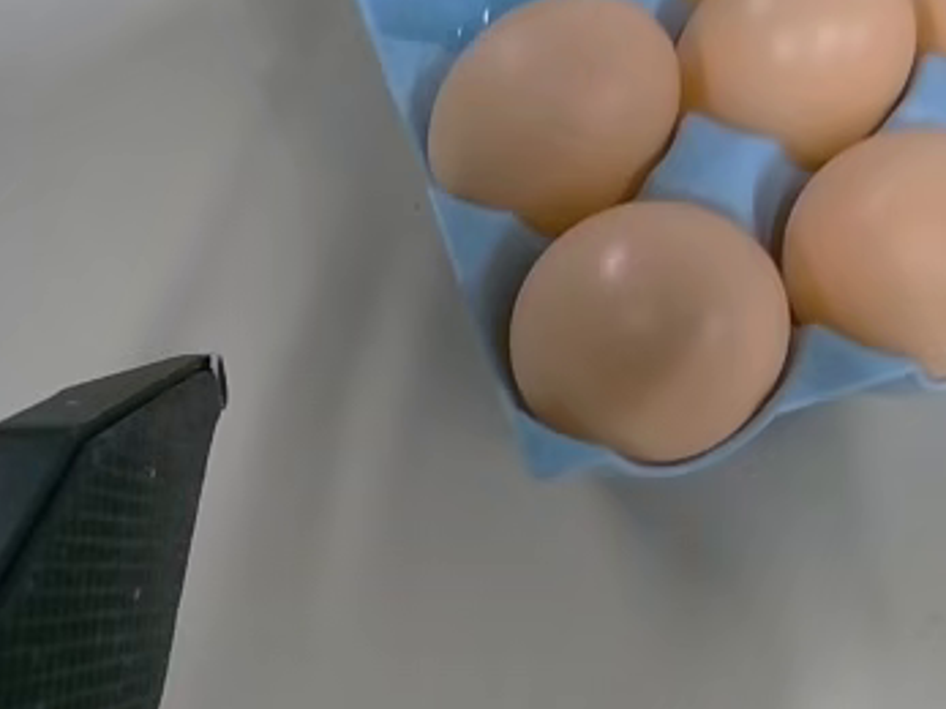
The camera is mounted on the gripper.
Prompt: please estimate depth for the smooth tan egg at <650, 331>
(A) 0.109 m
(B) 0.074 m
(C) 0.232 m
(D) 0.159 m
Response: A

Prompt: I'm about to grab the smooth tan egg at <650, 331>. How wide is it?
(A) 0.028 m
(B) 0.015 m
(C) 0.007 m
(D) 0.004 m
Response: A

